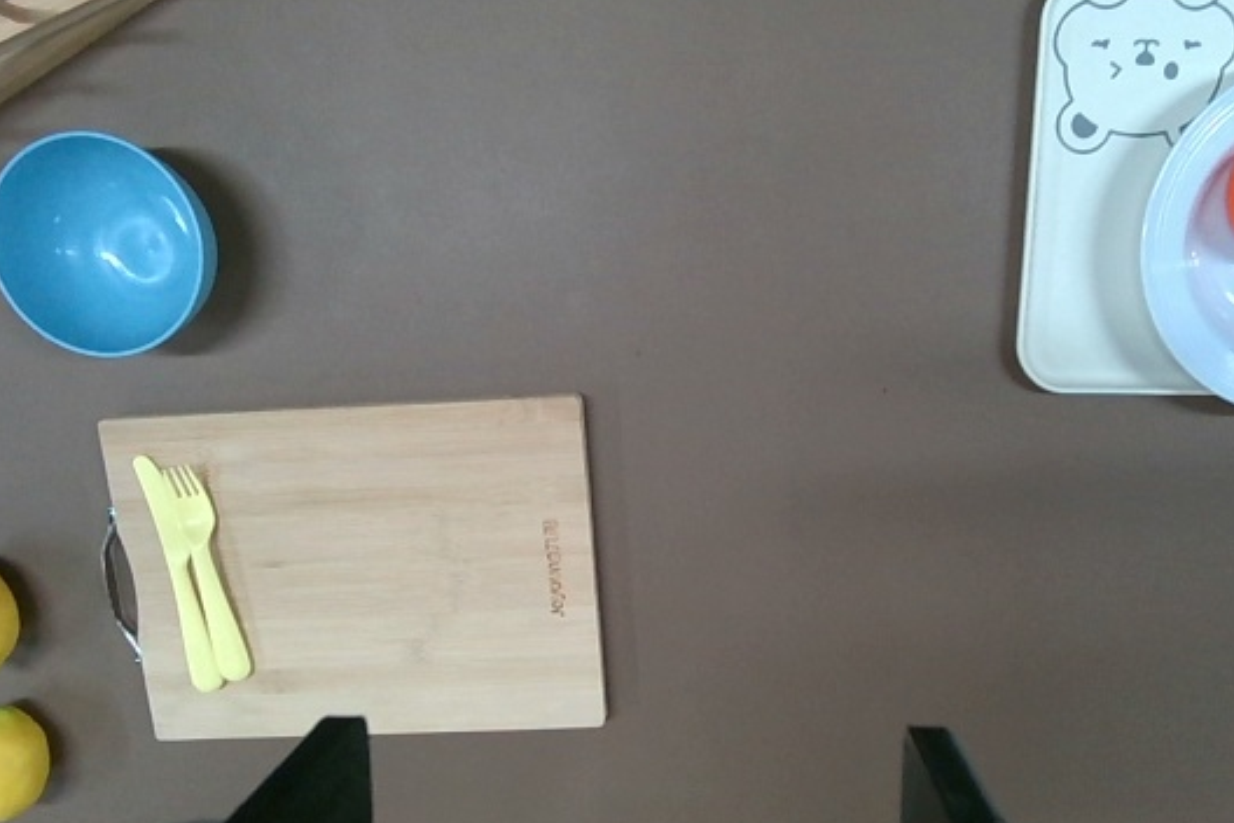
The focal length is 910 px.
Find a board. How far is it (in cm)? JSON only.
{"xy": [384, 566], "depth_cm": 62.7}
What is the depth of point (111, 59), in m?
0.58
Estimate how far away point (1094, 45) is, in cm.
56.5
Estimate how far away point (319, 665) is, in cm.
64.3
